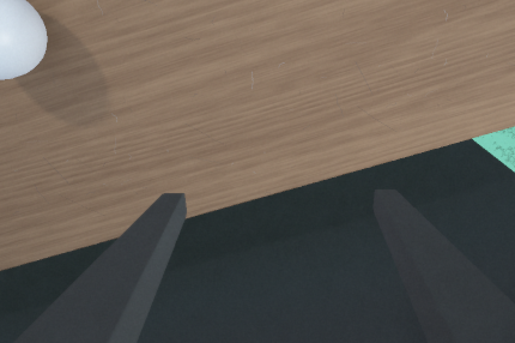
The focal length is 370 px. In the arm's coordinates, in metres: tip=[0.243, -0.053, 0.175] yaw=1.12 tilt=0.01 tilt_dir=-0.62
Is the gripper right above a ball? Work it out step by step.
Ball: pixel (12, 35)
Spot straight below the gripper: (279, 76)
Gap right in the picture ≈ -0.179 m
Gap up in the picture ≈ 0.041 m
Picture right, in the arm's axes = (cos(yaw), sin(yaw)) = (cos(1.12), sin(1.12)) = (0.436, 0.900)
Picture up, in the arm's axes = (-sin(yaw), cos(yaw)) = (-0.900, 0.436)
Move = gap right × picture right + gap up × picture up = -0.179 × (0.436, 0.900) + 0.041 × (-0.900, 0.436) = (-0.115, -0.143) m
New position = tip + move = (0.243, -0.053) + (-0.115, -0.143) = (0.128, -0.196) m
Length of the move = √((-0.115)² + (-0.143)²) = 0.184 m
Lined up (within 0.02 m)? 0.184 ≥ 0.02, so no
